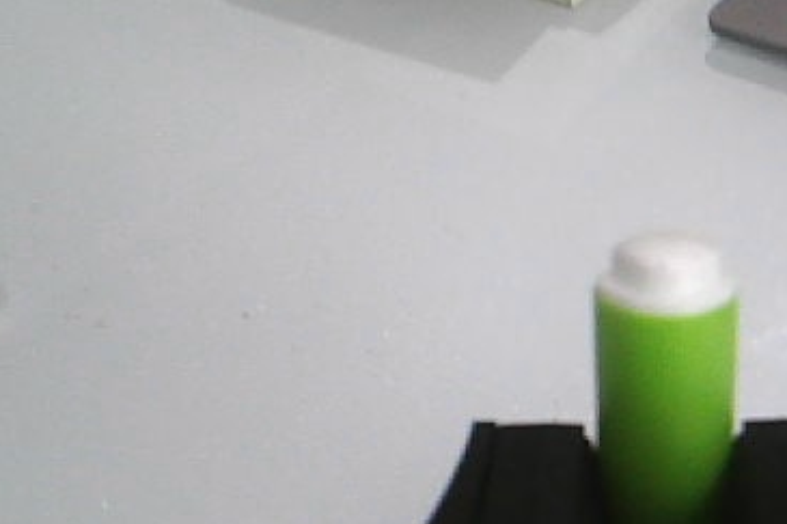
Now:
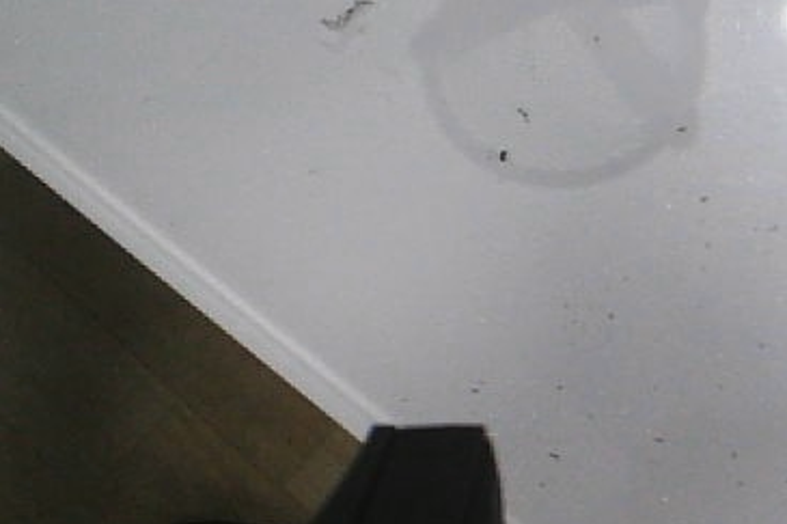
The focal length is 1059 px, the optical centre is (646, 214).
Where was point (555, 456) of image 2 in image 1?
out of view
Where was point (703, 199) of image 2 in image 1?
out of view
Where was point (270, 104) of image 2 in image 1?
out of view
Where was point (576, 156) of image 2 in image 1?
out of view
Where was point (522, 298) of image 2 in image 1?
out of view
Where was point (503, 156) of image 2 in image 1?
out of view
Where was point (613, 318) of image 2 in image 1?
out of view
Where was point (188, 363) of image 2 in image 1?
out of view
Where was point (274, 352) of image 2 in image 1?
out of view
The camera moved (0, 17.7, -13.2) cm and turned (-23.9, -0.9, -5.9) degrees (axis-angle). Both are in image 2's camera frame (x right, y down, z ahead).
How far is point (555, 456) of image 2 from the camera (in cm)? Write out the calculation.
In image 1: out of view, so can't triangulate
Depth ≈ 30.5 cm
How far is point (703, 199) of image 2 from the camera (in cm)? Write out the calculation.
In image 1: out of view, so can't triangulate
Depth ≈ 33.4 cm
